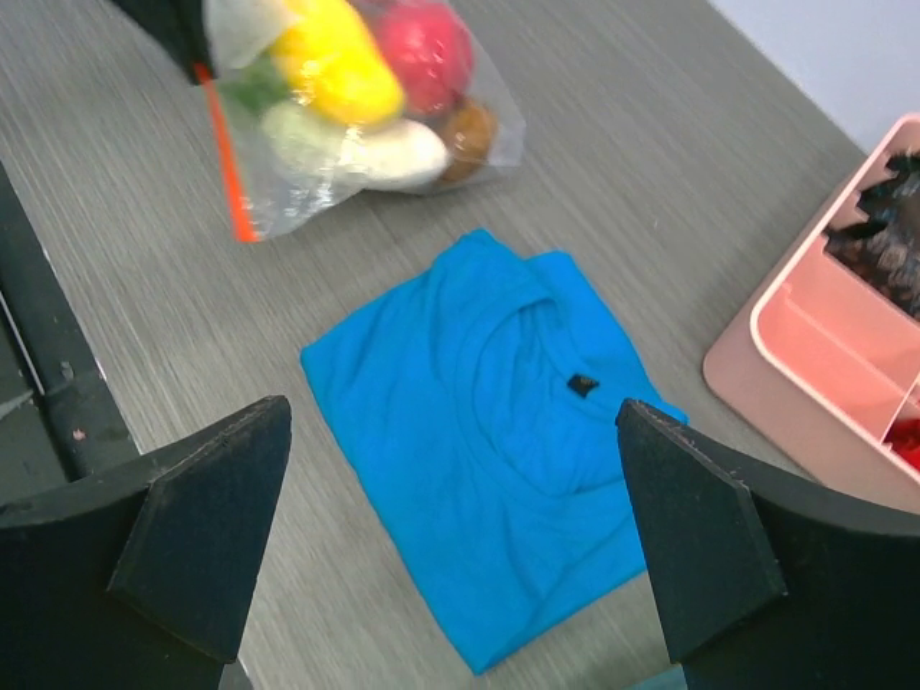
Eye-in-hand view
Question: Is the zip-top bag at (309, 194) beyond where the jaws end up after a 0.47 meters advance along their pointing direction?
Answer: no

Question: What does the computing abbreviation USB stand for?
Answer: Universal Serial Bus

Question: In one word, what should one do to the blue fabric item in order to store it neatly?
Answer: Fold

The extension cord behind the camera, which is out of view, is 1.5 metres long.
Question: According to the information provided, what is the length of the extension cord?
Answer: The extension cord is 1.5 metres long.

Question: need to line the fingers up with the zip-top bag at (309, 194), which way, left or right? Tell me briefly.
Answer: Going by the photo, left.

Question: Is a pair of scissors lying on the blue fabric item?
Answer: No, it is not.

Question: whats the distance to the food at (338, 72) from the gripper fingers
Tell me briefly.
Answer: Approximately 0.267 meters.

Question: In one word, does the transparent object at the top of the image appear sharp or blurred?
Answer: Blurred

